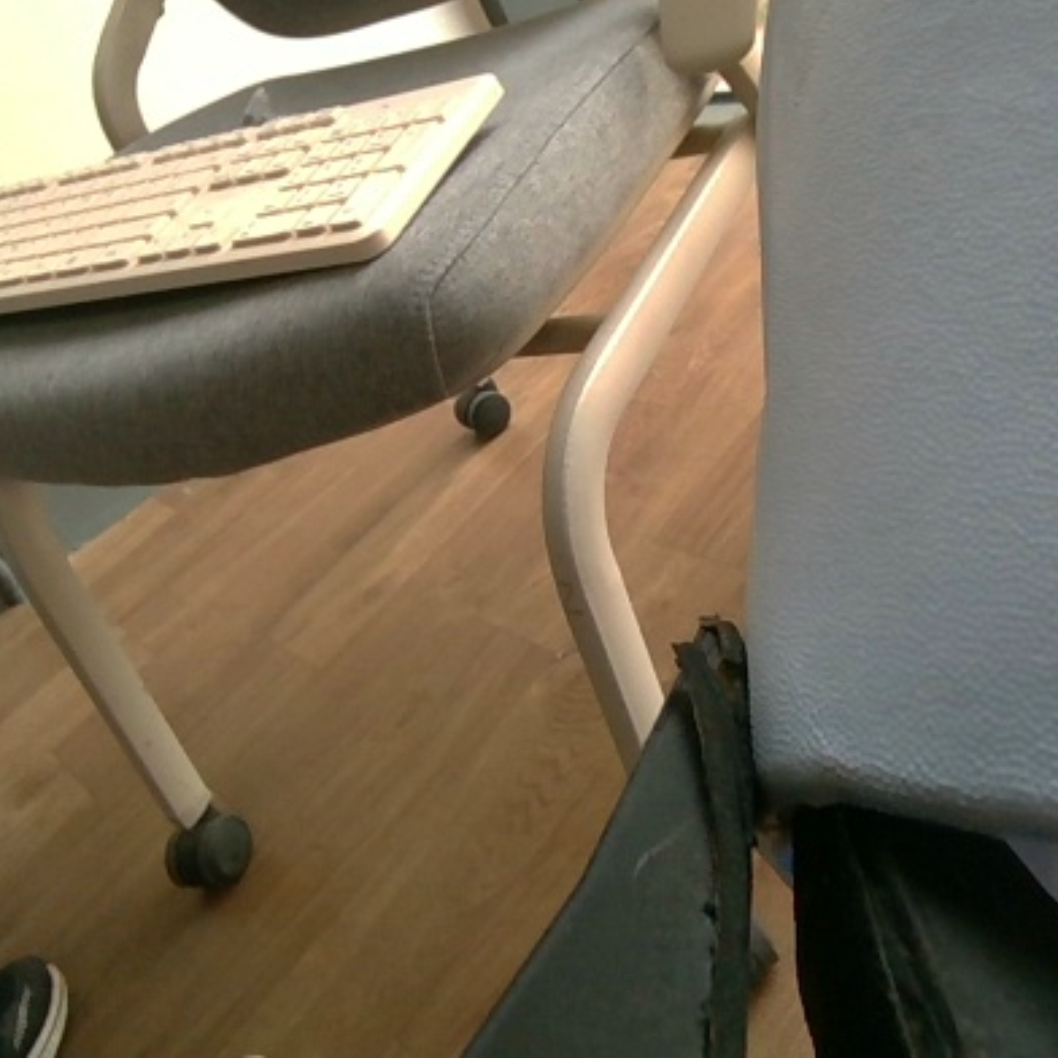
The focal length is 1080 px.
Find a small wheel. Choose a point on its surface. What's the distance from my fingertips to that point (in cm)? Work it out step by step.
Where the fingertips would meet: pixel (754, 652), depth ≈ 10.2 cm
Small wheel: pixel (209, 856), depth ≈ 80.7 cm
Forward = object depth - fingertip depth = 80.7 - 10.2 = 70.5 cm
Right of the fingertips ≈ -34.9 cm
Down from the fingertips ≈ 30.4 cm
Total distance = sqrt(forward^2 + right^2 + down^2) = sqrt(70.5^2 + (-34.9)^2 + 30.4^2) = 84.3 cm
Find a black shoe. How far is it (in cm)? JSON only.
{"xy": [17, 1016], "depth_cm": 75.2}
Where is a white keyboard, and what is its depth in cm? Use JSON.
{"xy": [136, 246], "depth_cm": 51.4}
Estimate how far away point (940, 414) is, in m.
0.07
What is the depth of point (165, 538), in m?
1.39
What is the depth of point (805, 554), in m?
0.08
